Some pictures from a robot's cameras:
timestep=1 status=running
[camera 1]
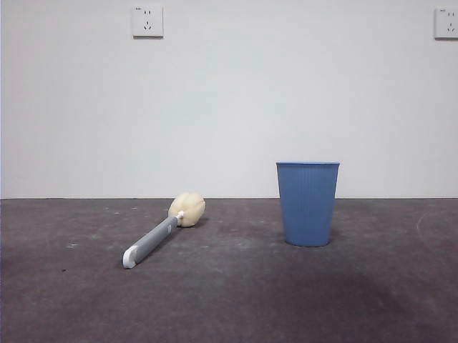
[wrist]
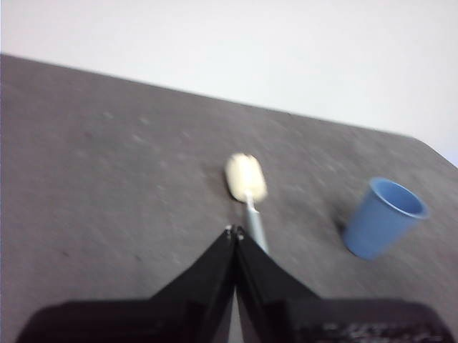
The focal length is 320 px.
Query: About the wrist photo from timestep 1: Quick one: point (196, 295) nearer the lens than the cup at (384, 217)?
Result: Yep.
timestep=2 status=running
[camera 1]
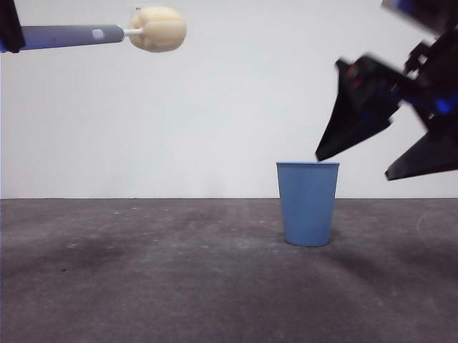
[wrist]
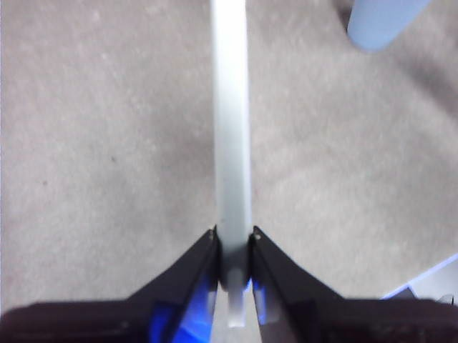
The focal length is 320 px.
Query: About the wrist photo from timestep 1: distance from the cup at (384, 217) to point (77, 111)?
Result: Approx. 51 cm.
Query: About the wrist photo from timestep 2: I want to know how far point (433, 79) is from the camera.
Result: Approx. 39 cm.
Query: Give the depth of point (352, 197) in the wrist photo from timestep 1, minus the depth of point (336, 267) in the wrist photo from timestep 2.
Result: 32 cm.
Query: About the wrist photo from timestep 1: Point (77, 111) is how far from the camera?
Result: Approx. 56 cm.
